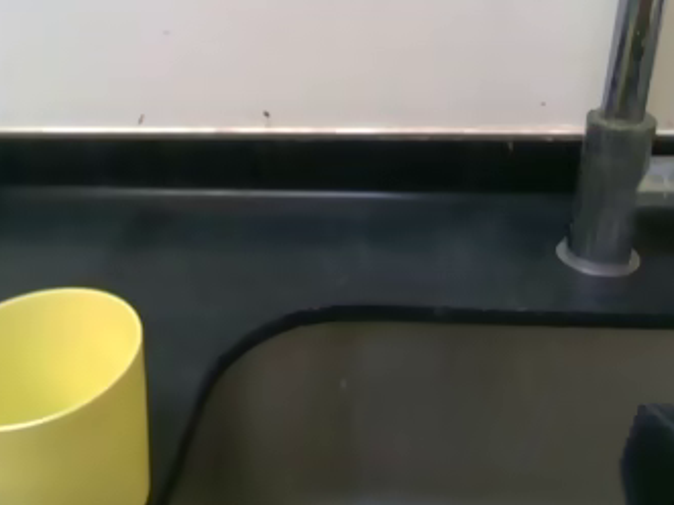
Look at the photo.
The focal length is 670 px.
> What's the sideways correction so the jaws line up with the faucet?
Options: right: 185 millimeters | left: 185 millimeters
right: 185 millimeters
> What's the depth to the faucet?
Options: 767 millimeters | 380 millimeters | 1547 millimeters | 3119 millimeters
380 millimeters
